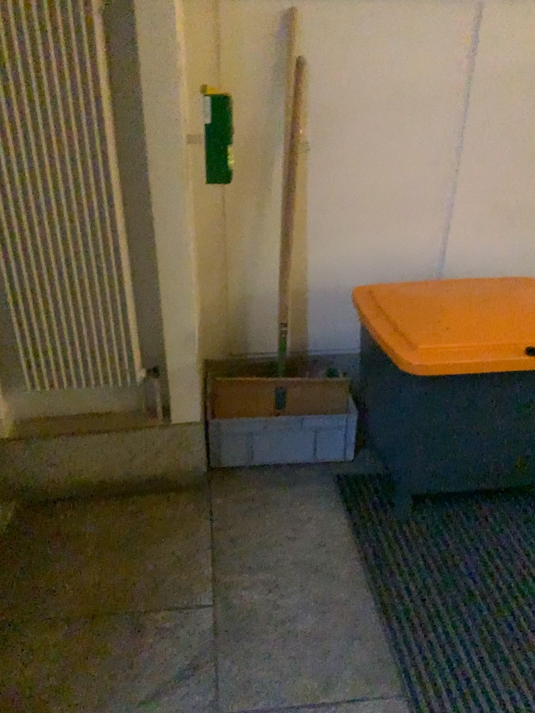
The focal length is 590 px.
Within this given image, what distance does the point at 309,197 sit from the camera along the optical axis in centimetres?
229

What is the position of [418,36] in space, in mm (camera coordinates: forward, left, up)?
(2062, -528, 1090)

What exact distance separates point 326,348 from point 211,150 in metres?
1.04

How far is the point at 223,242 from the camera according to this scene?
2.37 meters

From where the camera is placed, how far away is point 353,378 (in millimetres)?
2291

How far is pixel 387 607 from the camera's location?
177 cm

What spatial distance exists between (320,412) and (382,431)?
13.8 inches

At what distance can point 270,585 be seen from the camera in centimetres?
184

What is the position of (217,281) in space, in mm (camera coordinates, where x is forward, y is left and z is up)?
(2443, 203, 279)

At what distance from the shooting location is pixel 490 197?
236cm

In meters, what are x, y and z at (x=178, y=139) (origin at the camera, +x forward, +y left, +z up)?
(1.78, 0.27, 0.63)

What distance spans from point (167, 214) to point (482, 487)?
1452 mm

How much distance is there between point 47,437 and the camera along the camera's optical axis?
6.92 ft

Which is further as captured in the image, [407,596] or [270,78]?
[270,78]

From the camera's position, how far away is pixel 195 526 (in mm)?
2062

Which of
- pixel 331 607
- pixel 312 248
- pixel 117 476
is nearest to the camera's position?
pixel 331 607

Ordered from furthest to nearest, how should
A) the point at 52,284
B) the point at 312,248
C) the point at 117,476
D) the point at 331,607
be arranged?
the point at 312,248
the point at 117,476
the point at 52,284
the point at 331,607

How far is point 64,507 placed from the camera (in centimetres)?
214

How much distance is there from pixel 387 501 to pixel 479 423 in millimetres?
480

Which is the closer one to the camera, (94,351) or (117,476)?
(94,351)

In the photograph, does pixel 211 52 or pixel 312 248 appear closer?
pixel 211 52

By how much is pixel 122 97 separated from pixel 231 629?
157 centimetres

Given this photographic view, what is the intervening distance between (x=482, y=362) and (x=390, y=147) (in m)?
0.95
